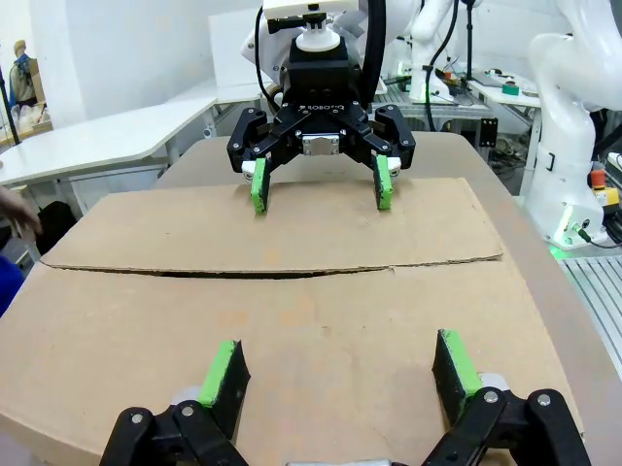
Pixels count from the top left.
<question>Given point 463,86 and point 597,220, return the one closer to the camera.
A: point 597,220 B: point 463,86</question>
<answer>A</answer>
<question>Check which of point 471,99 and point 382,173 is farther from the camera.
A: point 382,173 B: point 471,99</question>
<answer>B</answer>
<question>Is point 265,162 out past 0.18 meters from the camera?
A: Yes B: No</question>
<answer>A</answer>
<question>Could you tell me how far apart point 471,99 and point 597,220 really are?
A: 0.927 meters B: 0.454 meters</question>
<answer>A</answer>
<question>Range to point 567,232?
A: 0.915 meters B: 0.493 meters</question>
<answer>B</answer>
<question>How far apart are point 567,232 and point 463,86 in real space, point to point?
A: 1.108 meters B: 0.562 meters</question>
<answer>A</answer>
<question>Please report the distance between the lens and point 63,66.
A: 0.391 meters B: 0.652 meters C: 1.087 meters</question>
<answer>C</answer>
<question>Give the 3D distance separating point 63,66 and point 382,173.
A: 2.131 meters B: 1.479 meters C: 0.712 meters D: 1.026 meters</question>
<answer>B</answer>
